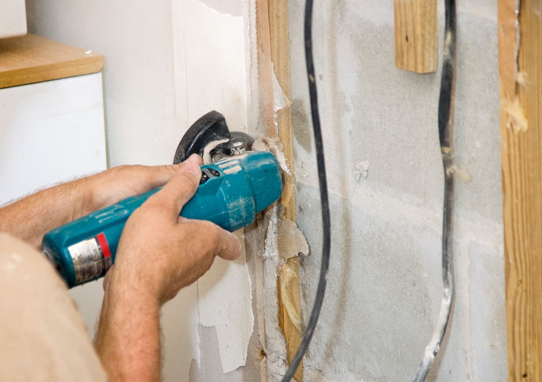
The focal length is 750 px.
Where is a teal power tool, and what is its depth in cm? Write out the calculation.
Position in the image: (211, 200)
Opposite edges: (51, 261), (272, 154)
Apparent size = √((272 − 51)² + (261 − 154)²) = 246 px
True size ≈ 26.4 cm
Distance from the camera = focal length × true size / apparent size = 750 × 26.4 / 246 = 80.5 cm
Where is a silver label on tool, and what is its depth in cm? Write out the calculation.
Position in the image: (88, 259)
Opposite edges: (85, 240), (89, 279)
Apparent size = √((89 − 85)² + (279 − 240)²) = 39 px
True size ≈ 3.8 cm
Distance from the camera = focal length × true size / apparent size = 750 × 3.8 / 39 = 73.1 cm
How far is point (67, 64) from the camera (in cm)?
105.4
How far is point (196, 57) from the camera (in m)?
0.924
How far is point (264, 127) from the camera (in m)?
0.898
